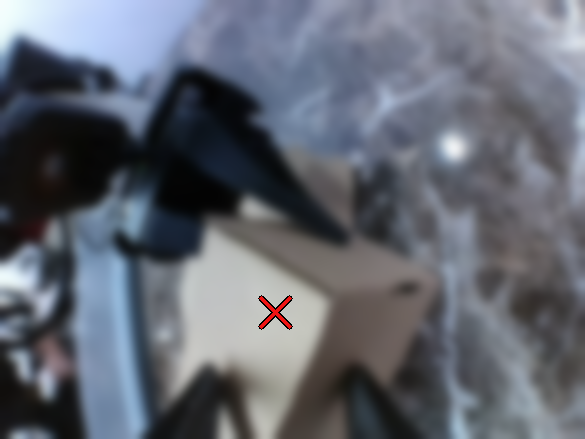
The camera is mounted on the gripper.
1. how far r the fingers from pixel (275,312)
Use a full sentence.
The separation between the fingertips and pixel (275,312) measures 29 mm.
